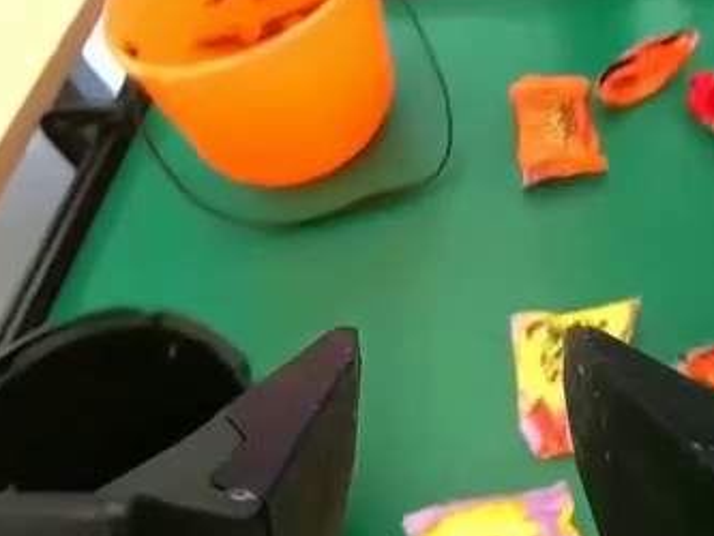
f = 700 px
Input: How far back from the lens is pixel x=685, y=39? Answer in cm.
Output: 44.6
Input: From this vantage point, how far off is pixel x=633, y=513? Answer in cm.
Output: 8.0
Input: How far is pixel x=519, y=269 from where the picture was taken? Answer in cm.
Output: 40.6
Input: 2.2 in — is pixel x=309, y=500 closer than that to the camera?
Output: no
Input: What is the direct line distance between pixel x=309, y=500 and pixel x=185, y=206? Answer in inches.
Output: 17.8
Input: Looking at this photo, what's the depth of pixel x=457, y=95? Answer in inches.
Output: 19.5
